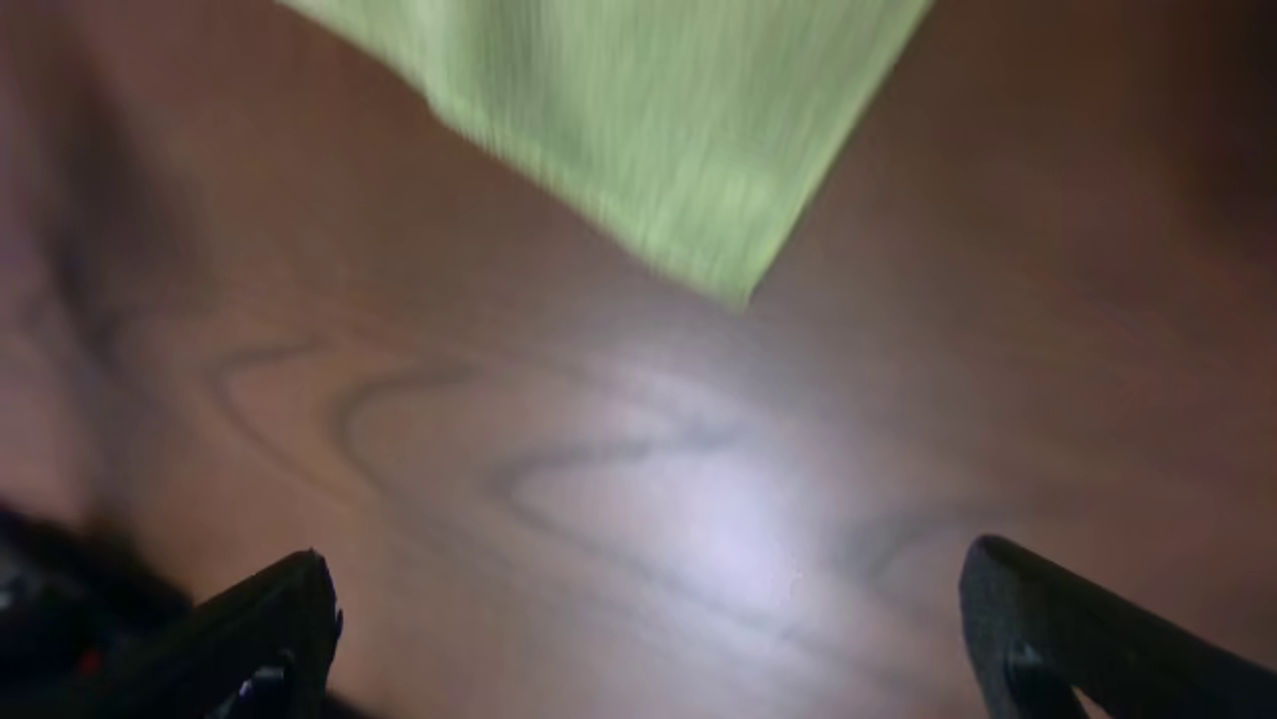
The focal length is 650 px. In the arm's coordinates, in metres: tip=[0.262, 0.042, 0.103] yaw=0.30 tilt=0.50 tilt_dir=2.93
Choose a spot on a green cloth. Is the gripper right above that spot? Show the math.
Green cloth: at (671, 108)
Where the gripper would land: (800, 407)
Gap right in the image ≈ -0.043 m
Gap up in the image ≈ 0.089 m
Image right, in the arm's axes = (cos(yaw), sin(yaw)) = (cos(0.30), sin(0.30)) = (0.955, 0.296)
Image up, in the arm's axes = (-sin(yaw), cos(yaw)) = (-0.296, 0.955)
Move = gap right × image right + gap up × image up = -0.043 × (0.955, 0.296) + 0.089 × (-0.296, 0.955) = (-0.067, 0.072) m
Goal = tip + move = (0.262, 0.042) + (-0.067, 0.072) = (0.195, 0.114) m
Distance to move = √((-0.067)² + 0.072²) = 0.098 m
Lined up (within 0.02 m)? 0.098 ≥ 0.02, so no
